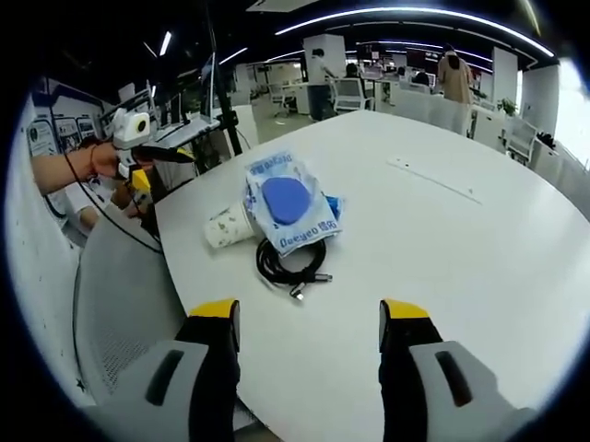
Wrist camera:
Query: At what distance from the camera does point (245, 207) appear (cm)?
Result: 31.6 cm
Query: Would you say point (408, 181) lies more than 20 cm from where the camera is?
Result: Yes
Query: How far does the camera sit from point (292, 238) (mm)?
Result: 280 mm
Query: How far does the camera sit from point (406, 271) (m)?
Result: 0.252 m
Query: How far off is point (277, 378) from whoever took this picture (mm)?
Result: 163 mm
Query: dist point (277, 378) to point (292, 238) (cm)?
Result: 19.6 cm
